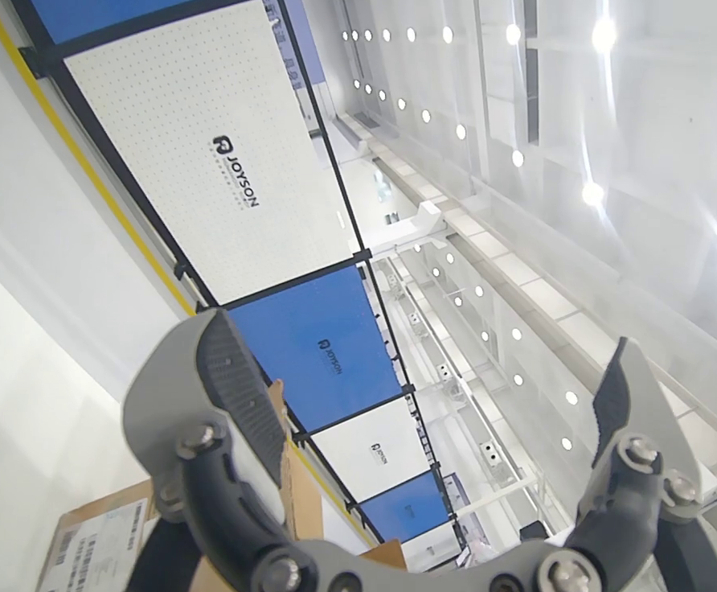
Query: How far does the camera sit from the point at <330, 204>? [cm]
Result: The depth is 248.2cm.
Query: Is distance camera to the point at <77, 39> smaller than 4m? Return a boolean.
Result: True
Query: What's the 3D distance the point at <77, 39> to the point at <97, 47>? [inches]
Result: It comes to 3.2in.
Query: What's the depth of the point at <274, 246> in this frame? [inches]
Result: Estimated at 100.9in.
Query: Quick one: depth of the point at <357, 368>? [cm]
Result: It's roughly 316.9cm from the lens.
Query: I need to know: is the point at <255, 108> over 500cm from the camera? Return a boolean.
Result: False
